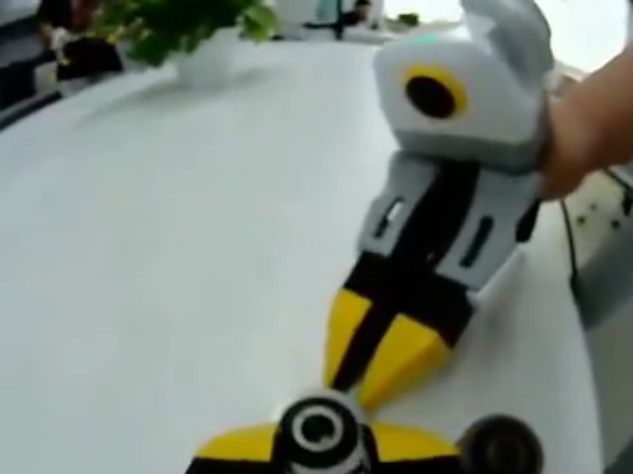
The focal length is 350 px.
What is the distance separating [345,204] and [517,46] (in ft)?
0.63

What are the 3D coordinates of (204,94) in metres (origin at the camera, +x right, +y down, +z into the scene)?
(-0.215, -0.278, 0.613)

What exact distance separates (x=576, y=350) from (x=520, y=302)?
0.05 m

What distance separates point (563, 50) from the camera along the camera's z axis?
332.9 cm

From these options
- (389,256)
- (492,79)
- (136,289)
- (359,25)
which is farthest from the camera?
(359,25)

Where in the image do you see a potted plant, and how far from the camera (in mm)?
(187,7), 524 mm

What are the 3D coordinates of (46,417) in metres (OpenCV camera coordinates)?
(-0.141, 0.090, 0.123)

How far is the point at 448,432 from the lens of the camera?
0.434 feet

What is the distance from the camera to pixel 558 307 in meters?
0.19

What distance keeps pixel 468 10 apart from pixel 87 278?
0.899 ft

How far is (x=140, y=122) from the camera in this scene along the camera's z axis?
19.46 inches

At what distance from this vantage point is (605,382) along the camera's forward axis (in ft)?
0.53

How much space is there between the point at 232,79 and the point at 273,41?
3.395 feet

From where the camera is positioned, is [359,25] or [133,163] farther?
[359,25]

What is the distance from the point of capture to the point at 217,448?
0.263ft

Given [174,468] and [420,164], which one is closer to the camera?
[174,468]

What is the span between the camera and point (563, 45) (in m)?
3.29

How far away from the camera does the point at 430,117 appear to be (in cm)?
13.7
